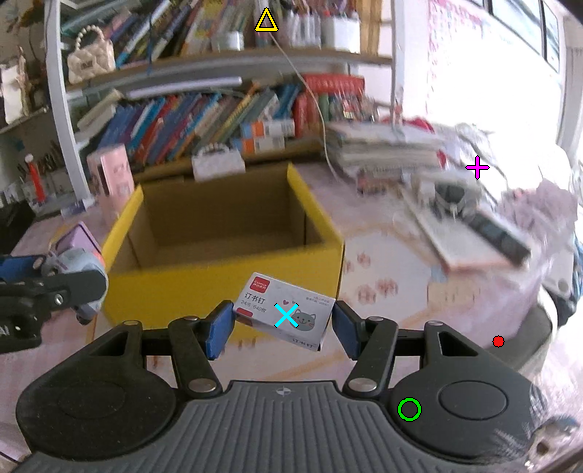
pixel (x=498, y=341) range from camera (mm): 258
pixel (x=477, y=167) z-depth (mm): 962
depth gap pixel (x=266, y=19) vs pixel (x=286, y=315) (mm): 399
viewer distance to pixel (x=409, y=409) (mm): 45
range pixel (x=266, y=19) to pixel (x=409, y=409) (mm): 785
